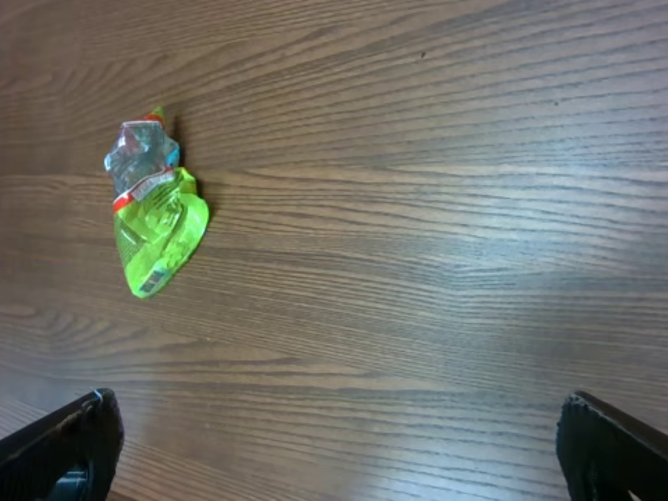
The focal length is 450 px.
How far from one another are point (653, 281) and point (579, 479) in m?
0.25

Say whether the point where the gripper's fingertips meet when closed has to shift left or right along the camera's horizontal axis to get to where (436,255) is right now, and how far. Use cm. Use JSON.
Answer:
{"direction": "right", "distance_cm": 7.7}

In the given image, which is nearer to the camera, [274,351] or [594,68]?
[594,68]

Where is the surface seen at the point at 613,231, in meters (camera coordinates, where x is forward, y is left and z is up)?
(0.292, -0.183, 0.012)

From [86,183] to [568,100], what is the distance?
48.7cm

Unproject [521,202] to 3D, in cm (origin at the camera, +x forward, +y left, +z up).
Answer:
(31.6, -13.2, 3.4)

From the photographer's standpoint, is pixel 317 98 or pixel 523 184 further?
pixel 317 98

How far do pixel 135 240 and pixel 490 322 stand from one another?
31.3 centimetres

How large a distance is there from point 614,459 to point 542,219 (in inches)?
10.25

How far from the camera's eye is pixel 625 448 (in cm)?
7.2

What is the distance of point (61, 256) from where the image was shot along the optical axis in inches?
20.88

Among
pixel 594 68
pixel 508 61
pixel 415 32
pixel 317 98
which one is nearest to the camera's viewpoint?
pixel 594 68

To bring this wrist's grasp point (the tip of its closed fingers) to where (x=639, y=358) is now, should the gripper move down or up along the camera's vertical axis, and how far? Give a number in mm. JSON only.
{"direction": "down", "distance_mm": 35}

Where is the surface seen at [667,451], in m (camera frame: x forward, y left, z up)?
(0.066, -0.049, -0.030)

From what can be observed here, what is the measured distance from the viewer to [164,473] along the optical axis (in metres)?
0.46

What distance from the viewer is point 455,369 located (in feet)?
1.10

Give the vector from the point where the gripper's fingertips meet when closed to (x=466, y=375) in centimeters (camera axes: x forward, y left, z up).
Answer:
(23.7, -9.8, -5.8)

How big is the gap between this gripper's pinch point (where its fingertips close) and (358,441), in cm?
30.1

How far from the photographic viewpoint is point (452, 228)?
0.34 m

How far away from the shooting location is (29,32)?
0.56m

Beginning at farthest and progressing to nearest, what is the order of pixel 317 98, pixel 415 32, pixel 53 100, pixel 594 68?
pixel 53 100
pixel 317 98
pixel 415 32
pixel 594 68

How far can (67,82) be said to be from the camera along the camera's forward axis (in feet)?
1.73

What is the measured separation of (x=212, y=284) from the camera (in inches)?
17.10

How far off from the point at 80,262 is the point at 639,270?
0.54 metres

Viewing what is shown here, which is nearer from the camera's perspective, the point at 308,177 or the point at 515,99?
the point at 515,99

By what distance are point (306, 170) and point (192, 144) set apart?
133 millimetres

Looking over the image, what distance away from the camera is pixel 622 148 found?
0.950 ft
